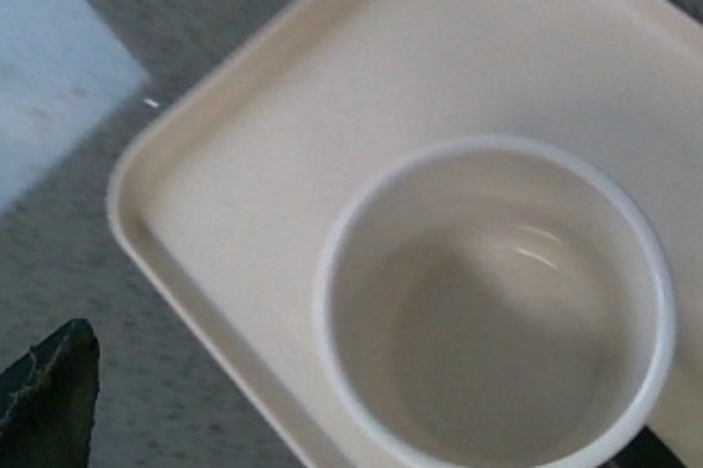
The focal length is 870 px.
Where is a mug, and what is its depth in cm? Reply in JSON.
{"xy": [495, 302], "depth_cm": 34.7}
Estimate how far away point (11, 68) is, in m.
0.432
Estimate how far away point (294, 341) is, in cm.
34.9
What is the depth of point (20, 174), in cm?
40.2
